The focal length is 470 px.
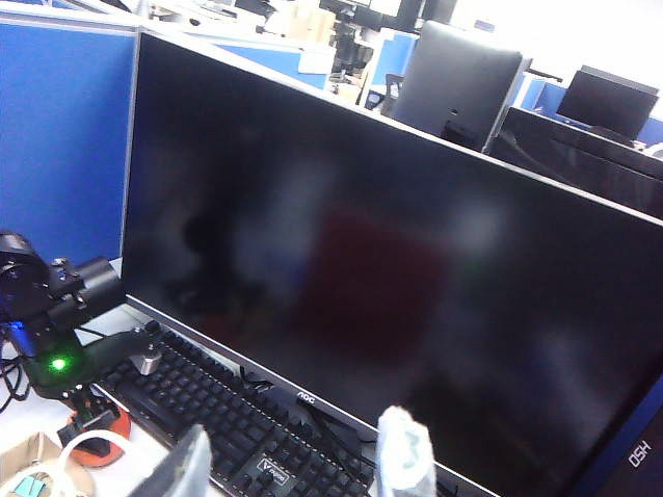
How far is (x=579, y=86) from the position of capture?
3.716 meters

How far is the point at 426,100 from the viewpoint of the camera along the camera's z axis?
820 mm

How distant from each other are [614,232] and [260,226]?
1.176 ft

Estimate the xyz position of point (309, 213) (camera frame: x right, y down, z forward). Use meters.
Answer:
(-0.025, -0.038, 0.519)

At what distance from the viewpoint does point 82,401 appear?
0.525 metres

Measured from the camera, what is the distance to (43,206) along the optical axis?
0.791 metres

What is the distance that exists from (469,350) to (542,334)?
0.249ft

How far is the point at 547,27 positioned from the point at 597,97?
1.408m

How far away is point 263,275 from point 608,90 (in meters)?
3.833

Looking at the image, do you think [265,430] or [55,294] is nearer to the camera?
[55,294]

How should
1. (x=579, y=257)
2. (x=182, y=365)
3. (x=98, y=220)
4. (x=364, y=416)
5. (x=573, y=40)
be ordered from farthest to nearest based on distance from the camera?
1. (x=573, y=40)
2. (x=98, y=220)
3. (x=182, y=365)
4. (x=364, y=416)
5. (x=579, y=257)

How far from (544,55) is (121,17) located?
481.3cm

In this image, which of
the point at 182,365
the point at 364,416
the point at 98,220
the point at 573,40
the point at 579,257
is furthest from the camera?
the point at 573,40

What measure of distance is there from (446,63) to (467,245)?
449mm

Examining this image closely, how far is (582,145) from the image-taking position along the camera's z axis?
63.8 cm

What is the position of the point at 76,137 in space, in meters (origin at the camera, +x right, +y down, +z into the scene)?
(-0.419, -0.182, 0.785)

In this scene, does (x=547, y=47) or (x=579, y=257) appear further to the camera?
(x=547, y=47)

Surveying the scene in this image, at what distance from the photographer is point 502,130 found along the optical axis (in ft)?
2.274

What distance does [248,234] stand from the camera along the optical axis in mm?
558

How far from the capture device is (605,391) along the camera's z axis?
464 mm

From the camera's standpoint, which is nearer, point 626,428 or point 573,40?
point 626,428

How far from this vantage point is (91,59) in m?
0.748

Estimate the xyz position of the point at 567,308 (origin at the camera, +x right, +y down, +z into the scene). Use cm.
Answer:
(22.6, 5.7, 45.2)
